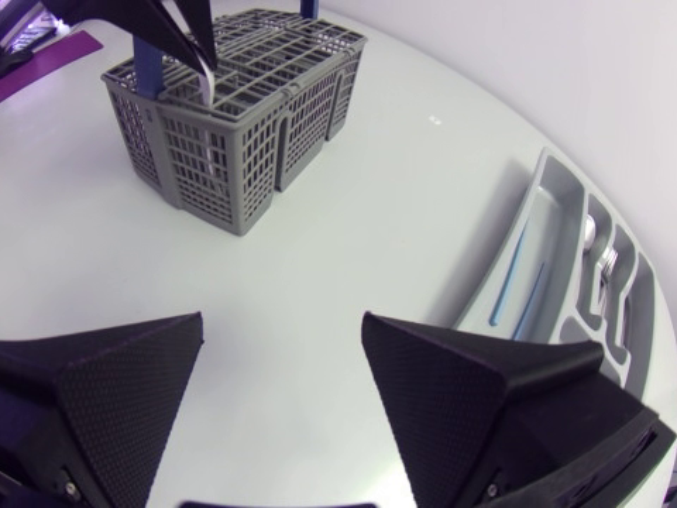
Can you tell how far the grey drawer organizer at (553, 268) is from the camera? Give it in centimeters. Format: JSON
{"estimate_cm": 31.2}
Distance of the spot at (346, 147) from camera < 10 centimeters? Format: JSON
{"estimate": false}
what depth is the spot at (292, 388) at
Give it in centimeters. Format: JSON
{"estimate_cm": 20.7}
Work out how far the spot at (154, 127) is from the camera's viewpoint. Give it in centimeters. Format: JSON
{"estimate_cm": 18.7}
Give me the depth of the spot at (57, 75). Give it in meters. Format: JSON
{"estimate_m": 0.353}
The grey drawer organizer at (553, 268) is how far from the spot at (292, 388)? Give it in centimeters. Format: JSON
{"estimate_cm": 30.9}
